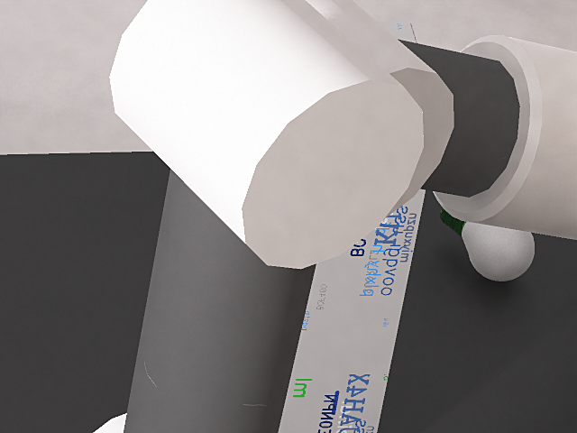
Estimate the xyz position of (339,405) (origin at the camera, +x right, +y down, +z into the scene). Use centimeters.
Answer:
(2.2, 8.3, 108.5)

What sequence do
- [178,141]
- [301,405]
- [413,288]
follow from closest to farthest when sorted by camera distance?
1. [178,141]
2. [301,405]
3. [413,288]

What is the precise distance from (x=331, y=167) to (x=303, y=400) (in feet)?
1.220

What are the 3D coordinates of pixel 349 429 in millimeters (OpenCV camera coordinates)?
(27, 95, 1095)

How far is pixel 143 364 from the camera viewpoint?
791mm

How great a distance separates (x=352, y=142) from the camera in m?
0.720

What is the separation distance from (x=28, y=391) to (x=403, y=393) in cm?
17.6

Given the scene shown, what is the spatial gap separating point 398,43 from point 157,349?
0.138m

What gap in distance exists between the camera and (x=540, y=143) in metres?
0.862

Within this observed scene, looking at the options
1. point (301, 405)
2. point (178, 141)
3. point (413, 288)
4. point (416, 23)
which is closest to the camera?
point (178, 141)

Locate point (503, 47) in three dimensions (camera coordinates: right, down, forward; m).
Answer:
(0.077, -0.060, 0.880)

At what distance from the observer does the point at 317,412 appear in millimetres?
1086

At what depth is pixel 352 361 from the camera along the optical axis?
107.0cm

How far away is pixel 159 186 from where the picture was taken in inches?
49.75

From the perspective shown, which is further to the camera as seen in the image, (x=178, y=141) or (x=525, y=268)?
(x=525, y=268)

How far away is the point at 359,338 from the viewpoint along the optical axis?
3.484 ft

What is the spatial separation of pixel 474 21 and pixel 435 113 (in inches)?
71.16

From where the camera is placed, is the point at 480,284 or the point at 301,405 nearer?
the point at 301,405

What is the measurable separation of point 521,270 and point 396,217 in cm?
21.4

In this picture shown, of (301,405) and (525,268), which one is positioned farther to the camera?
(525,268)

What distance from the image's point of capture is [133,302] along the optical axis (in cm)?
118.8

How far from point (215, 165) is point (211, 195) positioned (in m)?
0.012

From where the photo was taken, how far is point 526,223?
887 millimetres
